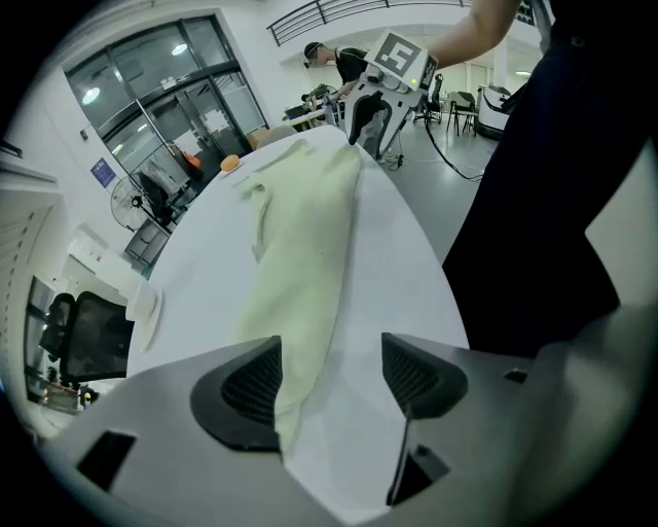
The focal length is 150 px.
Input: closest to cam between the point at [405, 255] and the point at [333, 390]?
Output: The point at [333, 390].
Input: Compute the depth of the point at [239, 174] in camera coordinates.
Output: Roughly 474 mm.
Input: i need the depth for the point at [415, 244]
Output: Roughly 152 mm.
